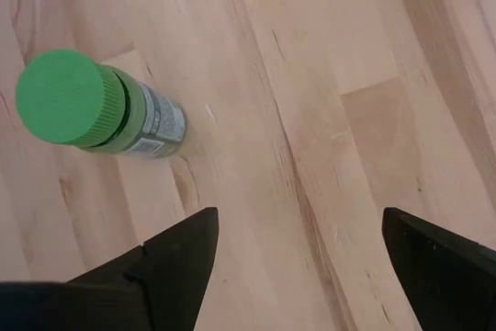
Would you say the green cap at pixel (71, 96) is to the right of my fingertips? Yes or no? No.
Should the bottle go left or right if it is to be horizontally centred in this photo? Right.
